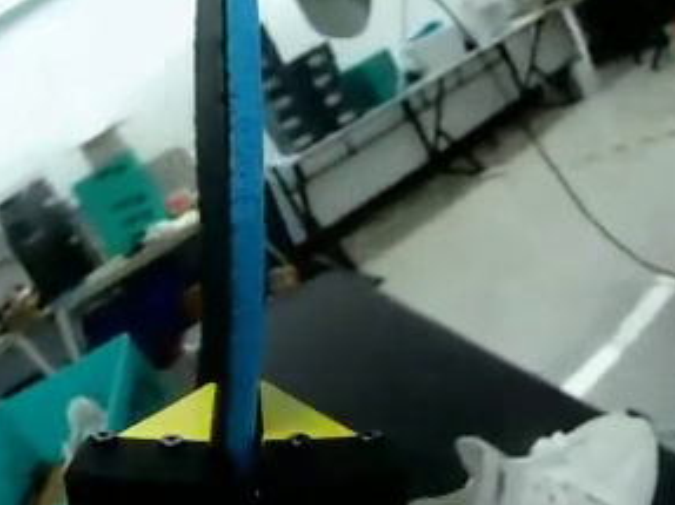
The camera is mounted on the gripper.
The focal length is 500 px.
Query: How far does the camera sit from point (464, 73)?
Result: approx. 3.649 metres
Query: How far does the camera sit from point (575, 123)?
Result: approx. 3.108 metres
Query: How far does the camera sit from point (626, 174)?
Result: approx. 2.203 metres
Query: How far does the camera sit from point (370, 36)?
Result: approx. 3.098 metres
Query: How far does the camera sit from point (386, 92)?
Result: approx. 2.951 metres
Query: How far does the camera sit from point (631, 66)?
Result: approx. 3.451 metres
